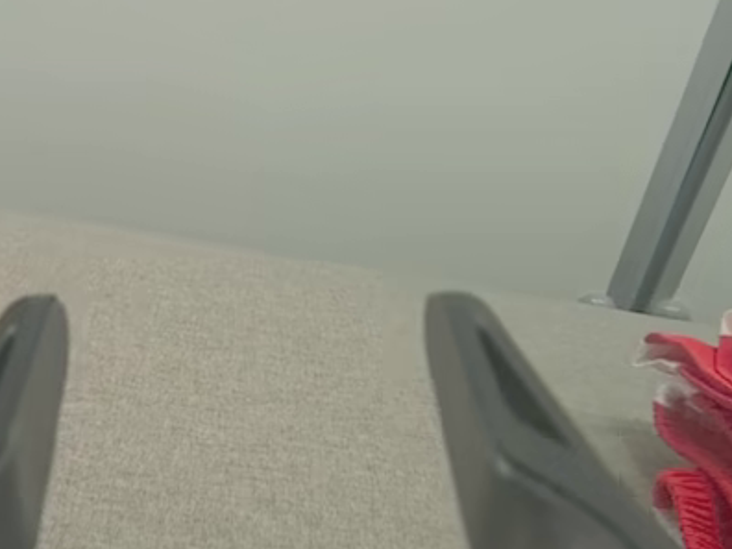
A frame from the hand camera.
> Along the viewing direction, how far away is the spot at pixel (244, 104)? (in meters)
Maybe 0.734 m.
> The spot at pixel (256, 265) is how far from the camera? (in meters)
The spot at pixel (256, 265) sits about 0.468 m away.
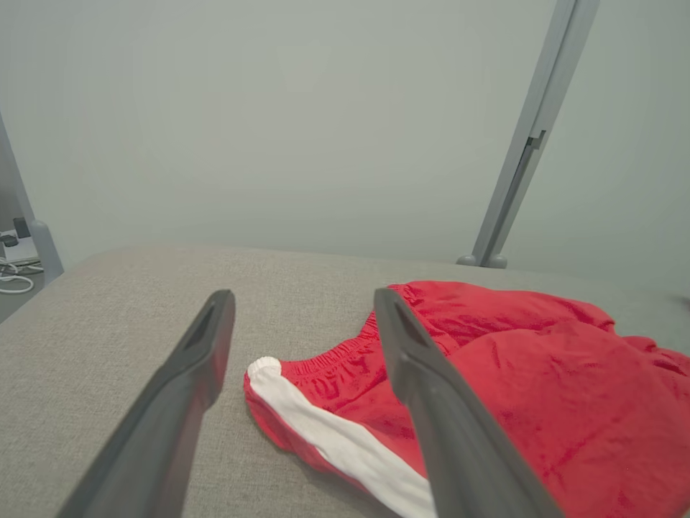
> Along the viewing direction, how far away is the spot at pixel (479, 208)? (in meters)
Maybe 0.746 m.
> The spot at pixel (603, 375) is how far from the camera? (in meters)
The spot at pixel (603, 375) sits about 0.226 m away.
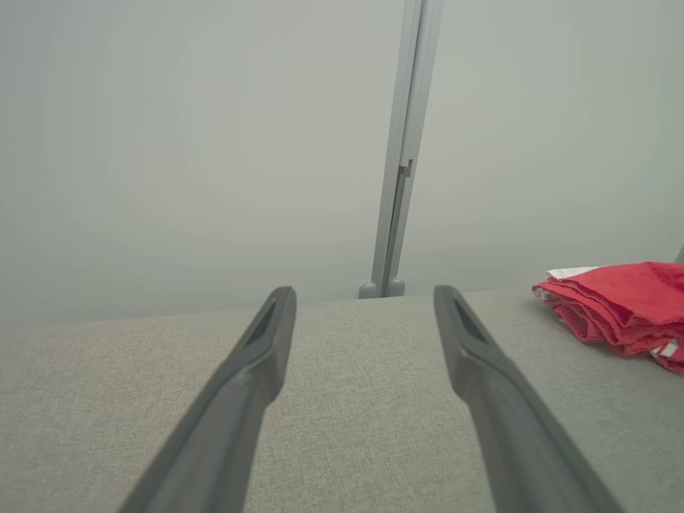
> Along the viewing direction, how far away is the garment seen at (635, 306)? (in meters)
Maybe 0.331 m.
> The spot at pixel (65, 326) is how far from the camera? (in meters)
The spot at pixel (65, 326) sits about 0.374 m away.
